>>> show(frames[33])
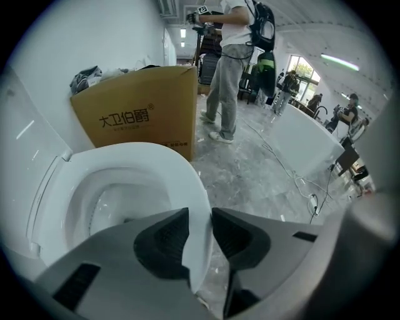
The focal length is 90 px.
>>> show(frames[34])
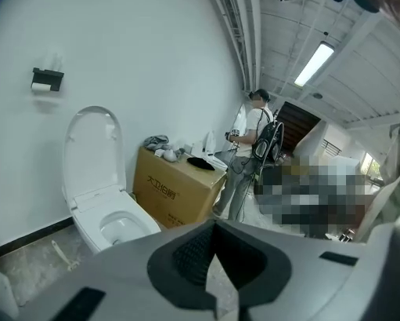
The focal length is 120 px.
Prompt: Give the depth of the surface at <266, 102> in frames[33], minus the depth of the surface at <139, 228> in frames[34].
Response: 183.2 centimetres

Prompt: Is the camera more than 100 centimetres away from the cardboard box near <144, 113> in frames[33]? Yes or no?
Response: no

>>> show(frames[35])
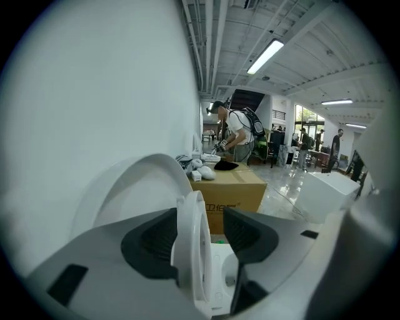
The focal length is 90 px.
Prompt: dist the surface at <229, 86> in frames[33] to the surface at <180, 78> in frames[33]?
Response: 58.6 centimetres

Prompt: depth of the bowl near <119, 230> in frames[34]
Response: 66.5 centimetres

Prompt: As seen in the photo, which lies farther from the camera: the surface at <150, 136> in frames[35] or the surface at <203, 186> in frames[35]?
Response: the surface at <203, 186> in frames[35]

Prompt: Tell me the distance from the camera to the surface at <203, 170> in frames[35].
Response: 79.9 centimetres

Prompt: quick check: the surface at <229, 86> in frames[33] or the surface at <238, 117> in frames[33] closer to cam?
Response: the surface at <229, 86> in frames[33]

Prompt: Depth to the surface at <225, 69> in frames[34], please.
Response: 192.2 centimetres

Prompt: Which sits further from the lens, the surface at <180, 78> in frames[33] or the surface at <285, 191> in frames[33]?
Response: the surface at <285, 191> in frames[33]

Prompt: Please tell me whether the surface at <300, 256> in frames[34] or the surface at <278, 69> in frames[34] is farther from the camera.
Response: the surface at <278, 69> in frames[34]

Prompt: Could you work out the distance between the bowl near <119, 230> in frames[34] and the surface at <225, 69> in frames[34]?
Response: 275.8 centimetres

